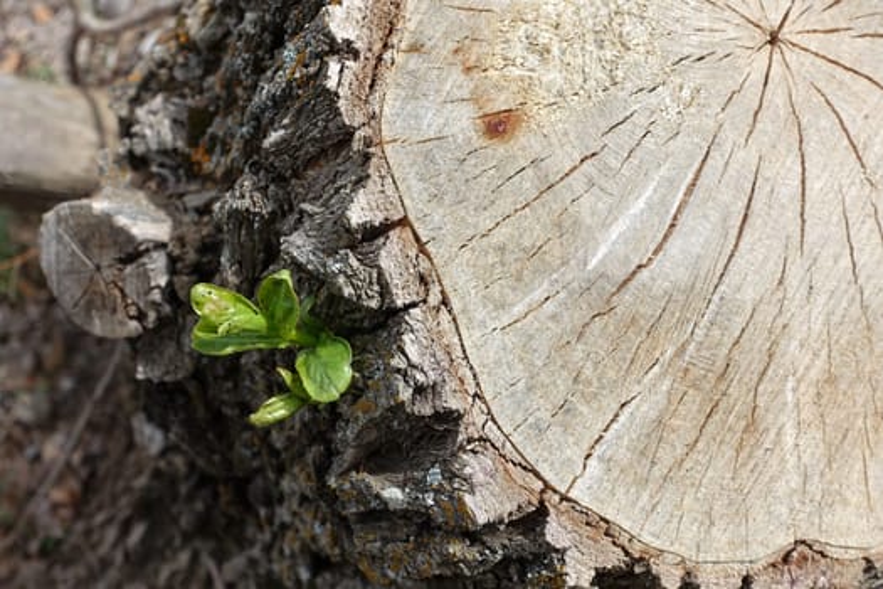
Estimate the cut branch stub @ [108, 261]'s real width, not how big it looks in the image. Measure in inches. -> around 2 in
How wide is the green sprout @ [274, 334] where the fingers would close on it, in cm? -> around 4 cm
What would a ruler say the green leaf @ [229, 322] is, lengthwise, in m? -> around 0.03 m
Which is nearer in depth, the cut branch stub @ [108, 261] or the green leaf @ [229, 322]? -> the green leaf
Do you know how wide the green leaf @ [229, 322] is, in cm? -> around 2 cm
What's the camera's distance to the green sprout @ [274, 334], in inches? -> around 17 in
